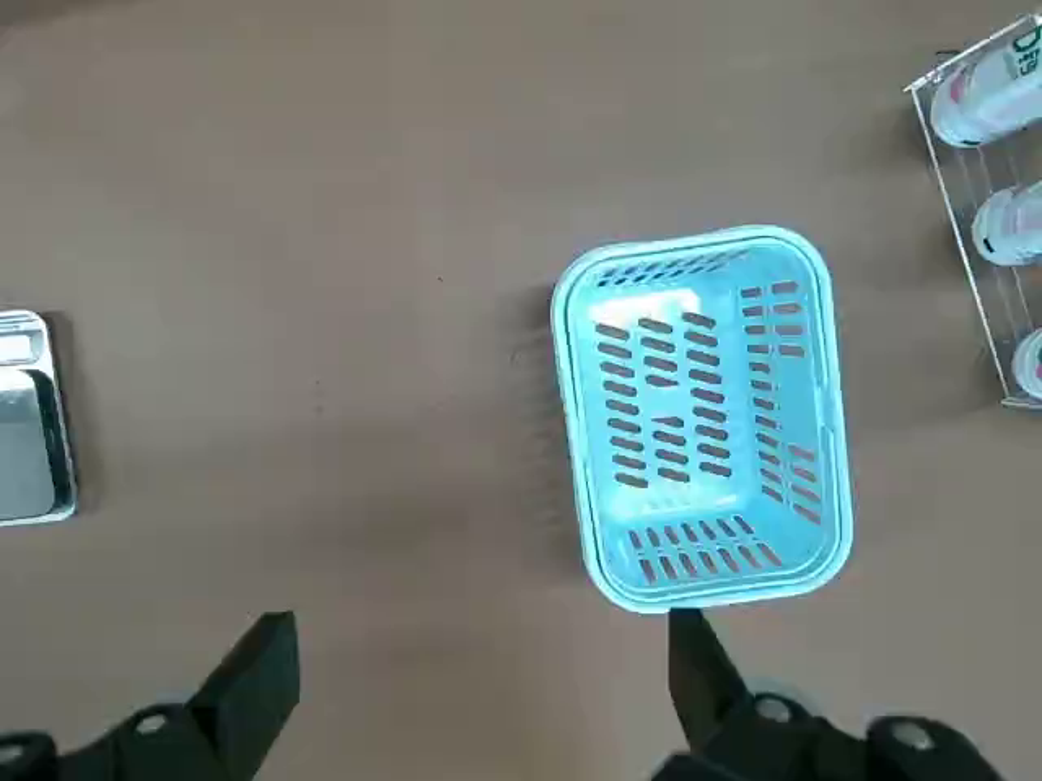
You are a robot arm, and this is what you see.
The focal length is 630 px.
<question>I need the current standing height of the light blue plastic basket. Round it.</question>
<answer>Around 0.15 m.</answer>
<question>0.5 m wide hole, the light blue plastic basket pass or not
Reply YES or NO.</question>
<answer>YES.</answer>
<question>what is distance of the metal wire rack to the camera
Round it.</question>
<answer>Around 0.58 m.</answer>
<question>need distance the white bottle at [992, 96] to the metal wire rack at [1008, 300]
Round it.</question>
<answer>Around 0.20 m.</answer>
